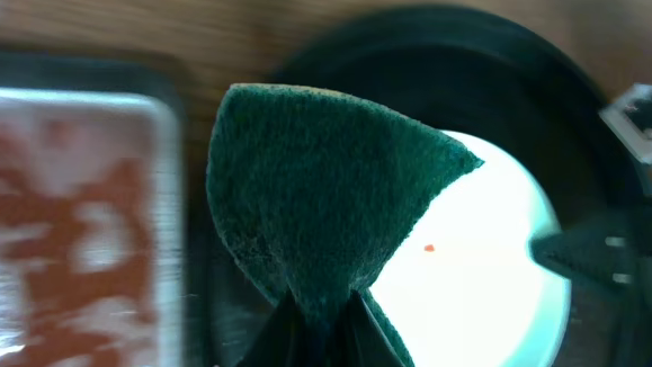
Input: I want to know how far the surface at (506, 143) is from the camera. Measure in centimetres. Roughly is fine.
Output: About 27 centimetres
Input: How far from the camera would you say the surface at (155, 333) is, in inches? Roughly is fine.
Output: About 7 inches
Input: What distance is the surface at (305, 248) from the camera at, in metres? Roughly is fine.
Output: About 0.09 metres
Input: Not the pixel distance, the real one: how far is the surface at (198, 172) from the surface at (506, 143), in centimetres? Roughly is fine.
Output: About 22 centimetres
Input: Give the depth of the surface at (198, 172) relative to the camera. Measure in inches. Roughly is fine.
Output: About 8 inches
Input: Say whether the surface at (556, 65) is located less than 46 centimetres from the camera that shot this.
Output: Yes
